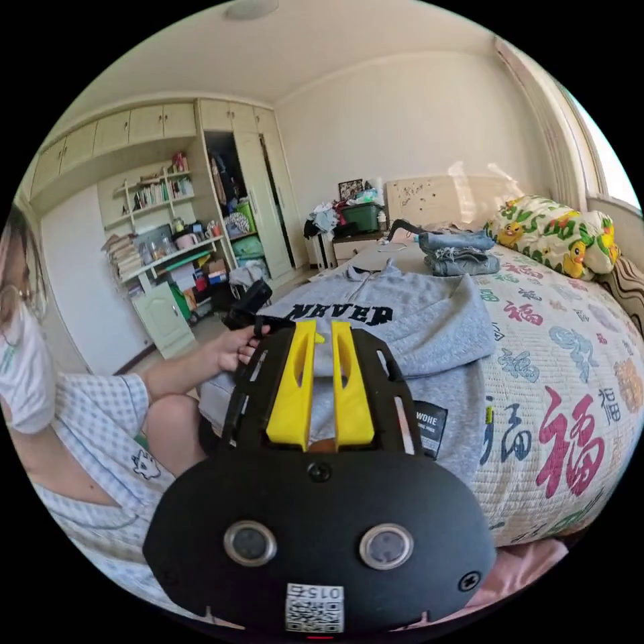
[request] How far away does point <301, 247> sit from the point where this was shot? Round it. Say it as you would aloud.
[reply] Eleven feet
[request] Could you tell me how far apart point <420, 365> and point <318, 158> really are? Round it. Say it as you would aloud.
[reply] Eleven feet
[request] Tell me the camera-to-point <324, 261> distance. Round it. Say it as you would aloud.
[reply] Nine feet
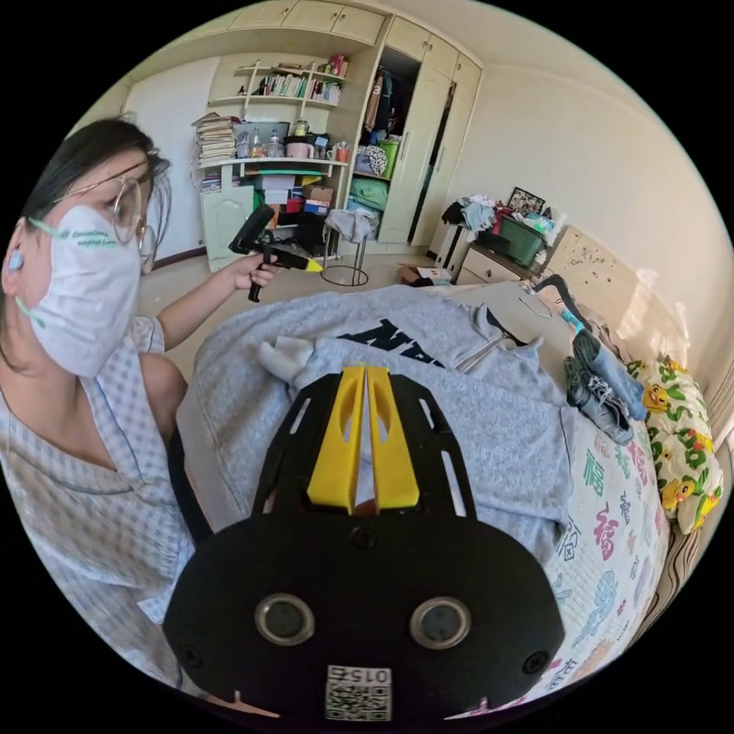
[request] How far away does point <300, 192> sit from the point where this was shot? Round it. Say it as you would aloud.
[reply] Six feet
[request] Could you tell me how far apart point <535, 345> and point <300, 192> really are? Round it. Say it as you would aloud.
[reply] Eight feet
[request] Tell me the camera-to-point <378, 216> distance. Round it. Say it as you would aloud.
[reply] Seven feet
